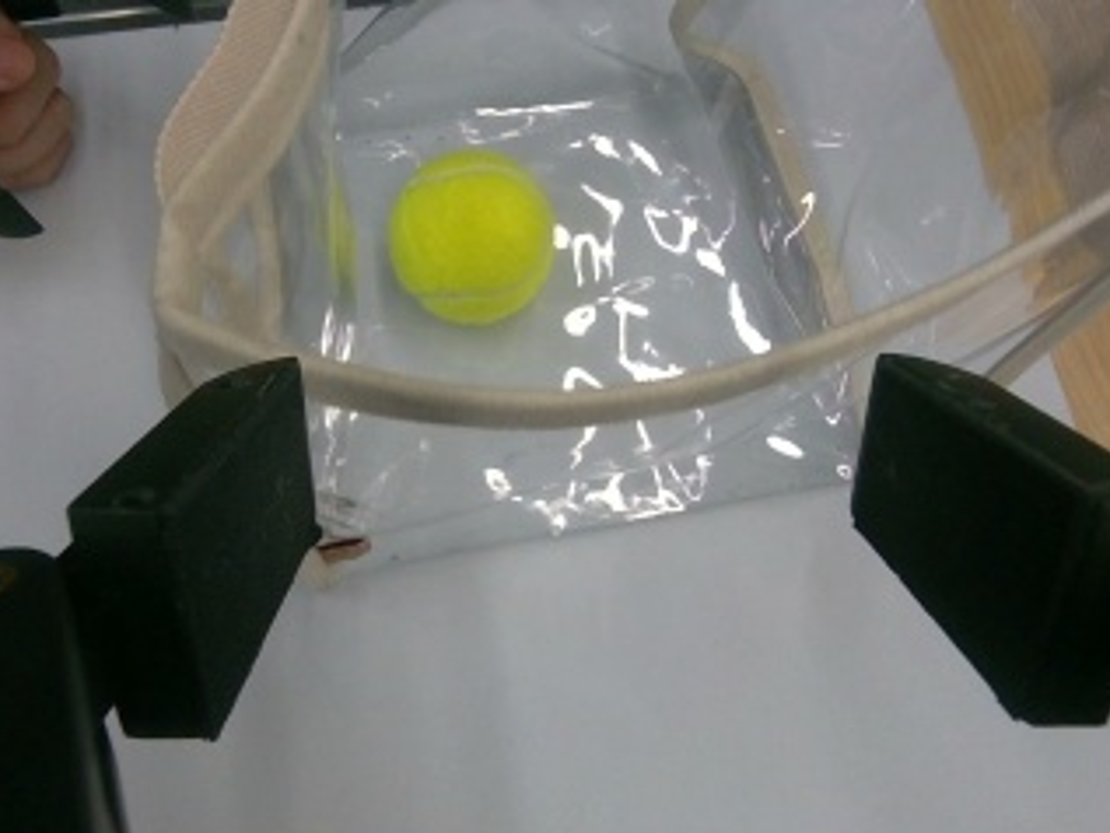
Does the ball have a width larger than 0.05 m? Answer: yes
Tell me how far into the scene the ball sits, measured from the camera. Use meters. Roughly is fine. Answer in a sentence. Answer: From the lens, the ball is about 0.29 m away.
